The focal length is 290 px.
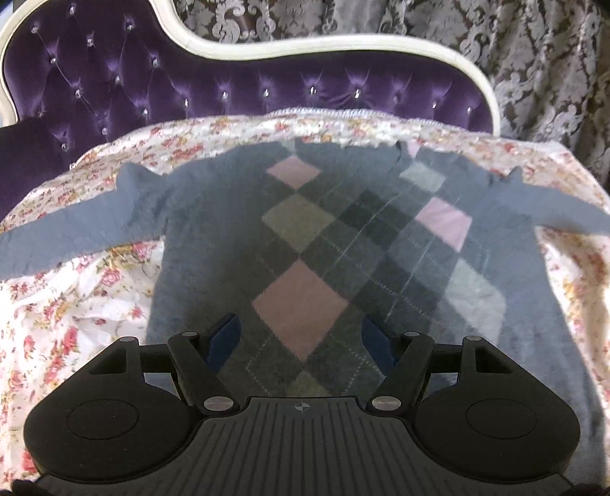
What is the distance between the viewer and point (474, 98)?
0.501m

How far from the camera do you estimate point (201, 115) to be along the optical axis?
0.549 meters

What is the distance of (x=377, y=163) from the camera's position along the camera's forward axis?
1.120ft

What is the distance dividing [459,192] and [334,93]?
1.205 ft

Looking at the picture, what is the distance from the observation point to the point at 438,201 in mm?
278

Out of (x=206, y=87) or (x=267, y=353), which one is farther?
(x=206, y=87)

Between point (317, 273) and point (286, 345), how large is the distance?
0.064 metres

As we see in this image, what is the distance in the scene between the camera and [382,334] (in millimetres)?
112

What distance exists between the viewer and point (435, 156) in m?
0.367

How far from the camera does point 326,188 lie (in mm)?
290

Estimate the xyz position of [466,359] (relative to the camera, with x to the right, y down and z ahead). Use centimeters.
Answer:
(5.3, 3.4, 7.6)

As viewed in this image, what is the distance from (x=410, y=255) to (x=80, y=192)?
1.425 ft

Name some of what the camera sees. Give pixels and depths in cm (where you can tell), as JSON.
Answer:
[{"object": "floral sheet", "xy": [76, 305], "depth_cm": 17.5}, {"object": "purple tufted backrest", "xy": [229, 88], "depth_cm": 52.5}, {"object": "patterned grey-brown curtain", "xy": [534, 57]}, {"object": "grey-blue sweater", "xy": [214, 237], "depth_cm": 23.3}]

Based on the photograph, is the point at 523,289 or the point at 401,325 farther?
the point at 523,289

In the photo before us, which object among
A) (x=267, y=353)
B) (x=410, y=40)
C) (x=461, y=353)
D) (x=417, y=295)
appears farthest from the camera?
(x=410, y=40)

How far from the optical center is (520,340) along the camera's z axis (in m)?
0.157

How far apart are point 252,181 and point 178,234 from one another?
107 millimetres

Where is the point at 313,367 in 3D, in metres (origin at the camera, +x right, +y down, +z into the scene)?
(0.007, 0.063, 0.150)
